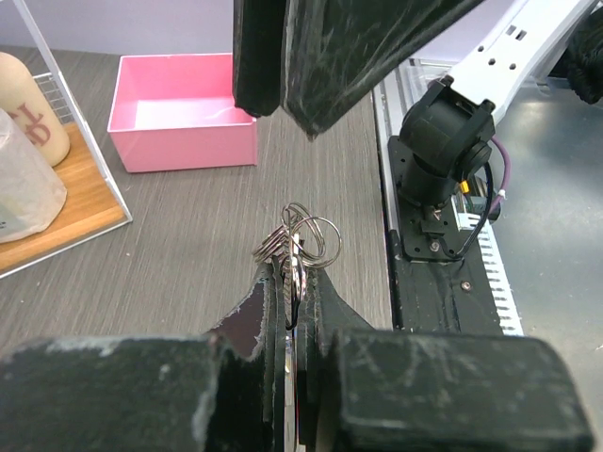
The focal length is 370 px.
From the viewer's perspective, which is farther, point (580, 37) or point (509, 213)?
point (580, 37)

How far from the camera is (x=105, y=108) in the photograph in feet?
1.749

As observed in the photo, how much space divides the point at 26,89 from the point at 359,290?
1.347 ft

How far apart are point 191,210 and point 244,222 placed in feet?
0.217

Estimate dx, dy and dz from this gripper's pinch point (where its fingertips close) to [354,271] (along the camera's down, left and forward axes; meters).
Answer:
(0.030, -0.061, 0.262)

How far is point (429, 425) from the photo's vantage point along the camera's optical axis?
30mm

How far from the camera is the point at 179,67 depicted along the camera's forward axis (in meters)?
0.505

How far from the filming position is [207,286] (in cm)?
39.0

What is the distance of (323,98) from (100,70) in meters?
0.632

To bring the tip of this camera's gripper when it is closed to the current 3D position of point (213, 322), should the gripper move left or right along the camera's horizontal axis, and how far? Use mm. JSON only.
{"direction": "left", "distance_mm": 86}

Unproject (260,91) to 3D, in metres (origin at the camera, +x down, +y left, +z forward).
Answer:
(-0.046, 0.014, 0.124)

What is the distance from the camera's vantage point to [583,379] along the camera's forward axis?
35.8 cm

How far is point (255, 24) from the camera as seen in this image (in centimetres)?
11.4

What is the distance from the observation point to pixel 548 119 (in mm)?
578

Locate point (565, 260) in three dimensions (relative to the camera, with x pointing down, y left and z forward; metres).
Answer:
(0.038, -0.312, 0.433)

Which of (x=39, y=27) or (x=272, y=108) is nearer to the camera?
(x=272, y=108)

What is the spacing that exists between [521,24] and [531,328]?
0.971 feet

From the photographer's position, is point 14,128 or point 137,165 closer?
point 14,128

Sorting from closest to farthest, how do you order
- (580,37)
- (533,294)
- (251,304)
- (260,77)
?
(251,304) → (260,77) → (533,294) → (580,37)

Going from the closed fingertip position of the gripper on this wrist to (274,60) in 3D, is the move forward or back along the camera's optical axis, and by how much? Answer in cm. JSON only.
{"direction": "back", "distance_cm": 2.7}

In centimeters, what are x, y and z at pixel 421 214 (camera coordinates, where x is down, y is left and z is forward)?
(-1.7, -14.5, 44.9)

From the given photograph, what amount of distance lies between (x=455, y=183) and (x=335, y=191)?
14.2 cm

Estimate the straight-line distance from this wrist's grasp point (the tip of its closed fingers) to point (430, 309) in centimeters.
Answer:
28.6

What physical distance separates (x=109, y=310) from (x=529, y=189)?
53.1 centimetres

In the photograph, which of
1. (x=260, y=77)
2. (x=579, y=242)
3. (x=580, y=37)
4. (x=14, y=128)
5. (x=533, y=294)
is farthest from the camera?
(x=580, y=37)

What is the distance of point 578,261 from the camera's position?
43.4 centimetres

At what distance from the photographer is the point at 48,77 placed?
17.64 inches
